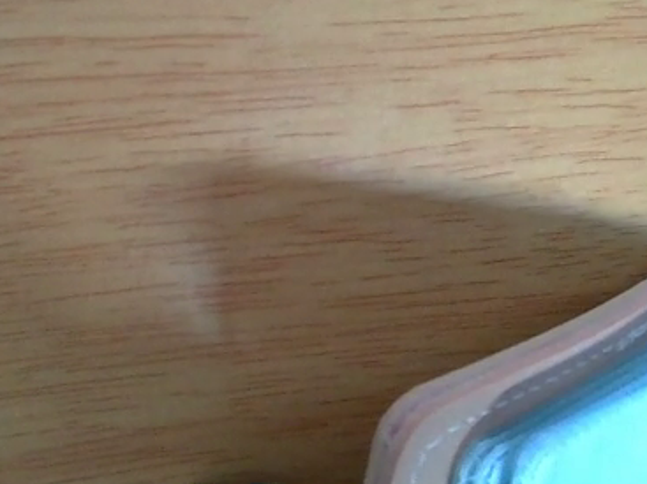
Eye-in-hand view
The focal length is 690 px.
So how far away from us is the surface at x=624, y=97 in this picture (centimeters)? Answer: 9.5 centimeters
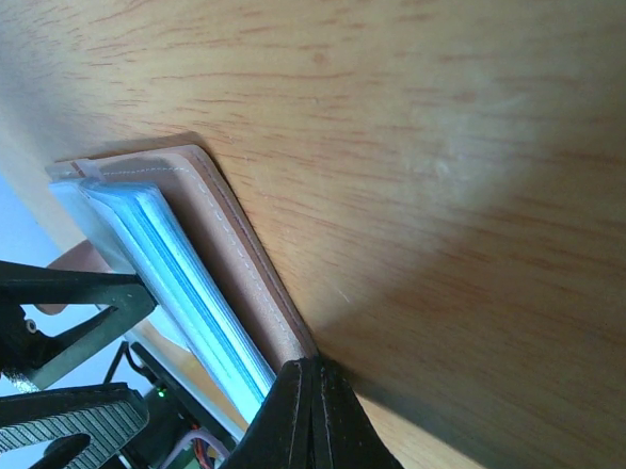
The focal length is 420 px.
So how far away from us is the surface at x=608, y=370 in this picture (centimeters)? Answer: 4.1 centimeters
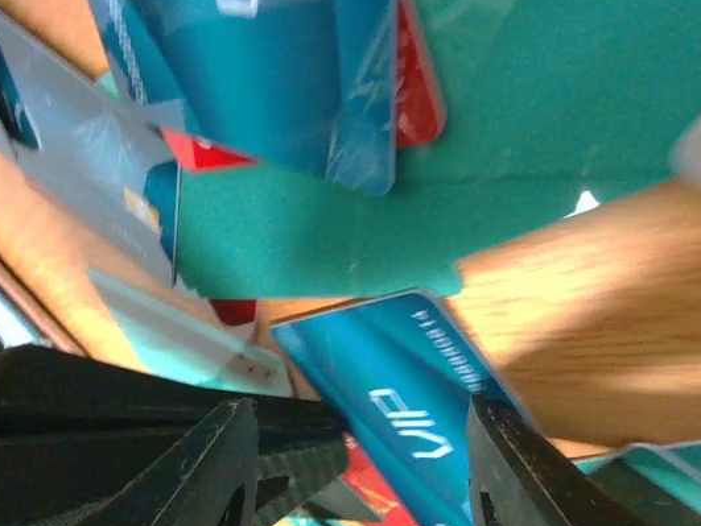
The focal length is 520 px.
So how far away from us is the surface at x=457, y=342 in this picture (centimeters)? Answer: 8.8 centimeters
